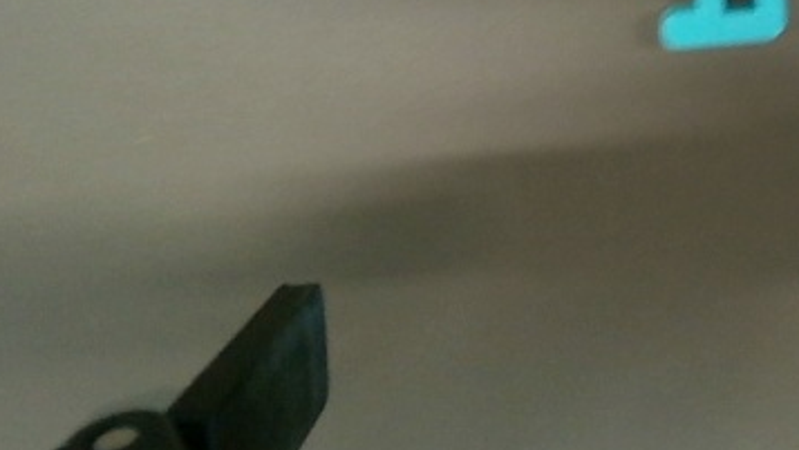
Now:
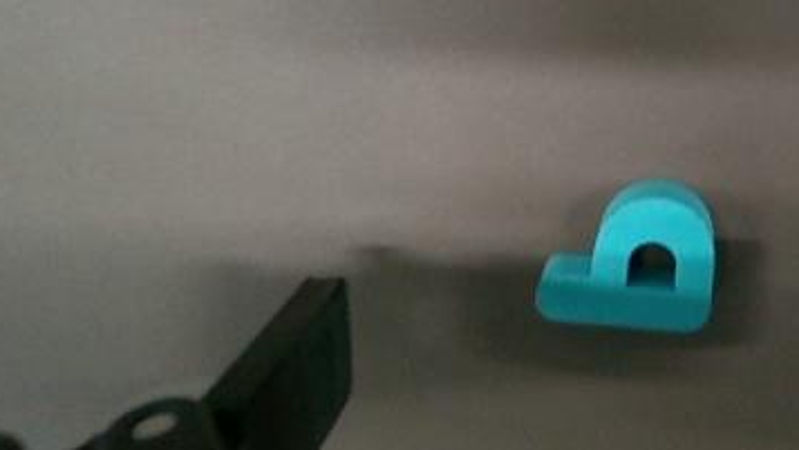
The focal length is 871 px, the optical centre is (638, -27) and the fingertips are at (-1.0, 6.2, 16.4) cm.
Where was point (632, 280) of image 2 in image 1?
[725, 9]
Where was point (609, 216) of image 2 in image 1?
out of view
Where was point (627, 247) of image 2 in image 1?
out of view
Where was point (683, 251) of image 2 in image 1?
out of view
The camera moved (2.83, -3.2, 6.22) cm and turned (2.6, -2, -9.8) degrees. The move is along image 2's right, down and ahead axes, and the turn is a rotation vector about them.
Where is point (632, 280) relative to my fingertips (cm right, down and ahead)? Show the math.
In image 1: (725, 9)
Lens distortion: small
With the camera's turn undone = (725, 9) rotated by (-2.6, 2, 9.8) degrees = (745, 66)
Shift in y = 66 − 280 = -214 px
Pixels from centre = 66 − (-27) = 93 px
Depth = (focal length × move down − pixels from centre × move ahead) / shift = (871 × (-3.2) − 93 × 6.22) / (-214) = (-2787.2 − 578.46) / (-214) = -3365.66 / (-214) = 15.7 cm
Right of the camera = (x − centre x) × depth / focal length = (632 − 638) × 15.7 / 871 = -0.1 cm
Down from the camera = (y − centre y) × depth / focal length = (280 − (-27)) × 15.7 / 871 = 5.5 cm
From the fingertips = (right, down, depth) − fingertips = (-0.1, 5.5, 15.7) − (-1.0, 6.2, 16.4) = (0.9, -0.7, -0.7) cm
Is that point where the fingertips would close? yes
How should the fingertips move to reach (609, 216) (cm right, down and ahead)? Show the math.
In image 1: out of view, so can't triangulate
Depth ≈ 15.4 cm
Right of the camera = (x − centre x) × depth / focal length = (609 − 638) × 15.4 / 871 = -0.5 cm
Down from the camera = (y − centre y) × depth / focal length = (216 − (-27)) × 15.4 / 871 = 4.3 cm
From the fingertips = (right, down, depth) − fingertips = (-0.5, 4.3, 15.4) − (-1.0, 6.2, 16.4) = (0.5, -1.9, -1.0) cm
Is that point where the fingertips would close? no
